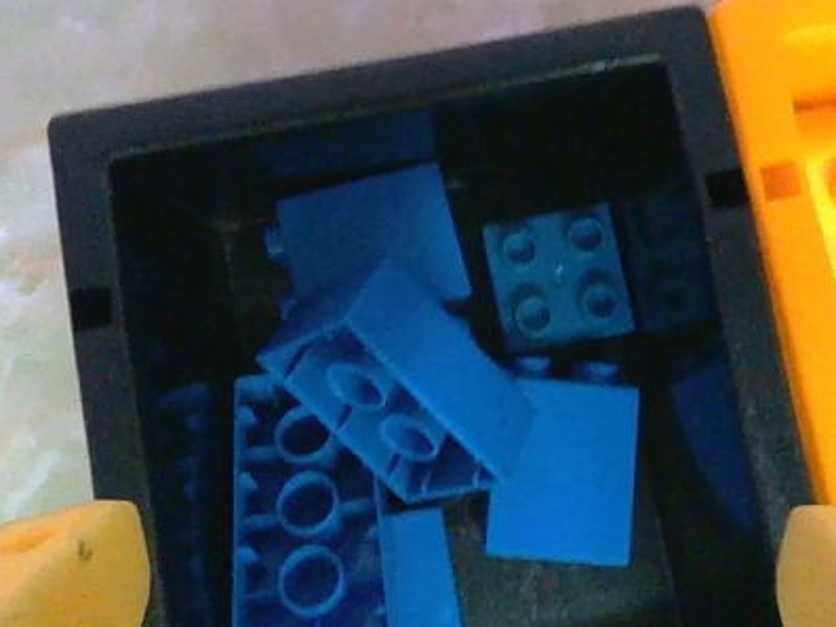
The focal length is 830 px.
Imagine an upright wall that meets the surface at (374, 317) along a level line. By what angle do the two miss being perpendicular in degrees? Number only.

40

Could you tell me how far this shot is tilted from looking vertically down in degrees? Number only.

2

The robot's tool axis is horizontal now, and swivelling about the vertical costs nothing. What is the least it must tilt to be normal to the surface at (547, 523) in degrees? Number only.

89

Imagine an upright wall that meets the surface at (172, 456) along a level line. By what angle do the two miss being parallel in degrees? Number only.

1

